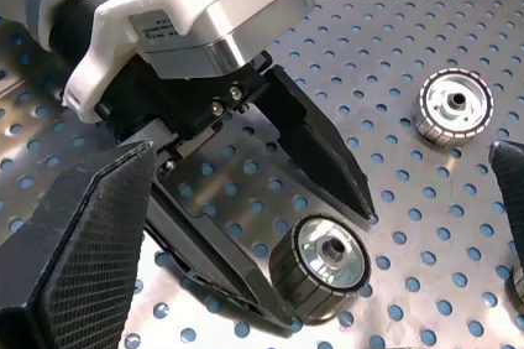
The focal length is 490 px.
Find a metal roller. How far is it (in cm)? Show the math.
Pixel: (319, 265)
Edges: (289, 230), (349, 302)
Size in the image = sqrt((349 - 289)^2 + (302 - 230)^2) = 94 px
Physical size: about 3.4 cm
Distance from the camera = focal length * physical size / size in the image = 490 * 3.4 / 94 = 17.7 cm
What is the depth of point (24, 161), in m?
0.229
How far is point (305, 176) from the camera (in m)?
0.236
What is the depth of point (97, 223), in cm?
7.2
